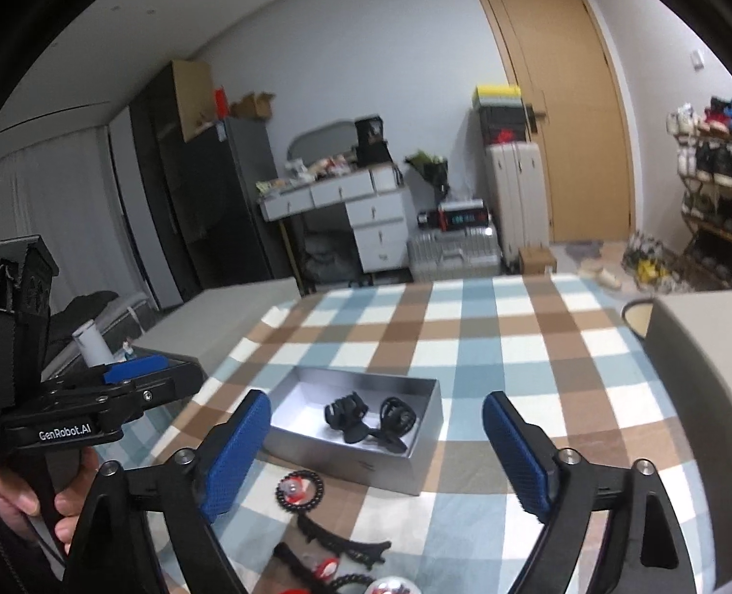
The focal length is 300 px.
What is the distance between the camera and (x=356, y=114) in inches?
74.20

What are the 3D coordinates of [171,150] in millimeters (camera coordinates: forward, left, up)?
(1952, 1692, 1291)

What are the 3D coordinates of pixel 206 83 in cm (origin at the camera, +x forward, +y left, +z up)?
(194.0, 149.7, 200.0)

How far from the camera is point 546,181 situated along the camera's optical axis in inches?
67.38

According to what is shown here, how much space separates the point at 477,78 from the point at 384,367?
2082mm

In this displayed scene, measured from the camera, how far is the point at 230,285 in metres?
2.324

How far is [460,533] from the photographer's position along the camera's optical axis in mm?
174

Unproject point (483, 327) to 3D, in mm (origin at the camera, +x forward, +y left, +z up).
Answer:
(443, -185, -47)

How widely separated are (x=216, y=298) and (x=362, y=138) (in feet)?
4.241

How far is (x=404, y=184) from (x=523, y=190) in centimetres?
80.5

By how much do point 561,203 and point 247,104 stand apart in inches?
98.54

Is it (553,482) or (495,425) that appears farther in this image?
(495,425)

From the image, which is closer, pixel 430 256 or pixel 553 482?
pixel 553 482

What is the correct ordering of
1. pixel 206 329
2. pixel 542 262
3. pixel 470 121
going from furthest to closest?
pixel 470 121, pixel 542 262, pixel 206 329

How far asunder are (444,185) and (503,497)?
6.218 ft

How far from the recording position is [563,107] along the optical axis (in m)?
1.415

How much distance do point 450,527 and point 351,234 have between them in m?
2.049

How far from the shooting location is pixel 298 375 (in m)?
0.357

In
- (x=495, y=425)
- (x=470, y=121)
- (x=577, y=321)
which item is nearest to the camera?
(x=495, y=425)

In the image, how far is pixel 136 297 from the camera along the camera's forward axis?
148.6 cm

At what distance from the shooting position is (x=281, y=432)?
256 mm

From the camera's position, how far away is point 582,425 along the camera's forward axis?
0.224m

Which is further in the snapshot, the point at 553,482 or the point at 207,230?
the point at 207,230
